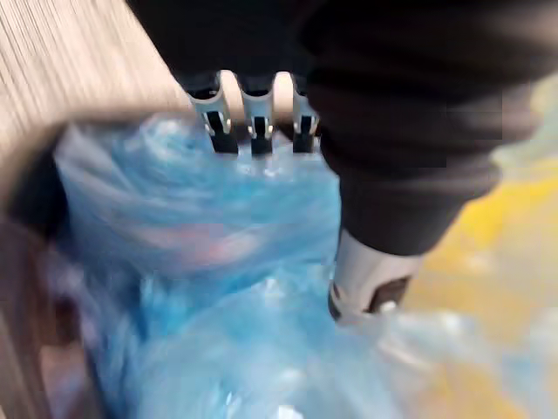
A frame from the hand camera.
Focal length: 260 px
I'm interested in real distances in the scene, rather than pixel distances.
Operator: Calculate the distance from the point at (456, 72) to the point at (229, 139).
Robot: 12.5 centimeters
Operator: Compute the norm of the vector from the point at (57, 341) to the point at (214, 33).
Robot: 20.1 centimeters
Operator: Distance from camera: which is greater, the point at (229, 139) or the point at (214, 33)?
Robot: The point at (229, 139)
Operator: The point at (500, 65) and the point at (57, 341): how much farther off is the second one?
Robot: 11.4 centimeters
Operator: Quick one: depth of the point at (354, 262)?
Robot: 7.9 centimeters
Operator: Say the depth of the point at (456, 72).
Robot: 5.0 centimeters
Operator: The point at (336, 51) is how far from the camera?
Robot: 5.1 centimeters
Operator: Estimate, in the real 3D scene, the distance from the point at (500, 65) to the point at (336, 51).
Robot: 3.0 centimeters
